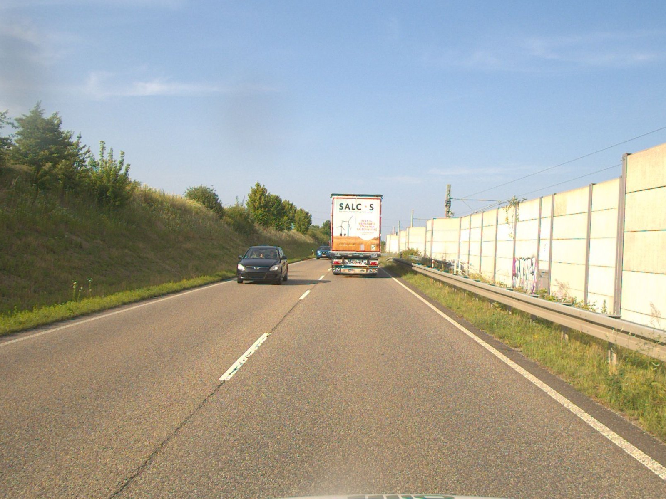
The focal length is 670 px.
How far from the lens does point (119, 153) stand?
3489 cm

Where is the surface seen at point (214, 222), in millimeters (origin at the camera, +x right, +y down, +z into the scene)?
(-10514, -2303, 60210)

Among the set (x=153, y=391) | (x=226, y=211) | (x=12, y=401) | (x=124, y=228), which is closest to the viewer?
(x=12, y=401)

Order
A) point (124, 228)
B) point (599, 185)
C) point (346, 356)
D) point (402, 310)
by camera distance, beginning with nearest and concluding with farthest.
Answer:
point (346, 356)
point (402, 310)
point (599, 185)
point (124, 228)

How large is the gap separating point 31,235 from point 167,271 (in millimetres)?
9376

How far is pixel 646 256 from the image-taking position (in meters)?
16.7

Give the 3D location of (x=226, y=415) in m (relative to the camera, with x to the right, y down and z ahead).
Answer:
(-0.94, 1.40, 6.01)

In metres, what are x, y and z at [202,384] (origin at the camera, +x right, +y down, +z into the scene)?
(-1.40, 1.39, 7.35)

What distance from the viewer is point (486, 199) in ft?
214

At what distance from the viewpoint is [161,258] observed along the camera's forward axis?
3360 centimetres

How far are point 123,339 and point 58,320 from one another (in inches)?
109

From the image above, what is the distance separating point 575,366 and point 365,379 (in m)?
2.75

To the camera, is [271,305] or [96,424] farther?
[271,305]

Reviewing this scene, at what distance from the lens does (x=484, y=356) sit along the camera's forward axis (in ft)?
31.1

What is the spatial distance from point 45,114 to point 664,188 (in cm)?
2410

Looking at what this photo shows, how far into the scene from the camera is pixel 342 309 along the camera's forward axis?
16.4m

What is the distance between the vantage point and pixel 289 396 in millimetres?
6821

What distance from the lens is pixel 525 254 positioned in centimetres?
3571

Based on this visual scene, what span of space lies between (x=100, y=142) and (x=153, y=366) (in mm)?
28671

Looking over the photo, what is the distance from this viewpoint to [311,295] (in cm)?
2059

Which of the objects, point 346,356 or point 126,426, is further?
point 346,356

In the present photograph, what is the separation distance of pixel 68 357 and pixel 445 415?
17.1 ft

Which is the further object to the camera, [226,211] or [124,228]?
[226,211]
